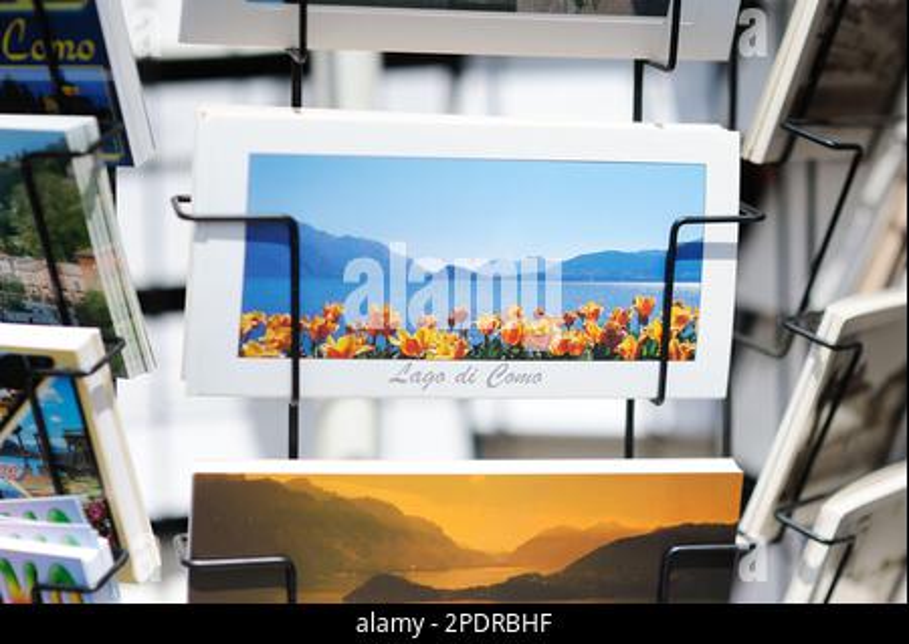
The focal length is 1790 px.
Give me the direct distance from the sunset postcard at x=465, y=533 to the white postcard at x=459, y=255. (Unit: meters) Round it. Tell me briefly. About 0.11m, straight-line.
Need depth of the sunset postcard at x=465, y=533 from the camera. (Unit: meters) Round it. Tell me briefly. Estimated at 0.70m.
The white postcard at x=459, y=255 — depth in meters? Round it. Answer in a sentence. The camera is 0.68m from the white postcard at x=459, y=255.
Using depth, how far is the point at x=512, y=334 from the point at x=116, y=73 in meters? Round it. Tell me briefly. 0.18m
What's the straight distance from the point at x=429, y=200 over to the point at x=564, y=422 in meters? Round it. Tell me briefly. ~0.29m
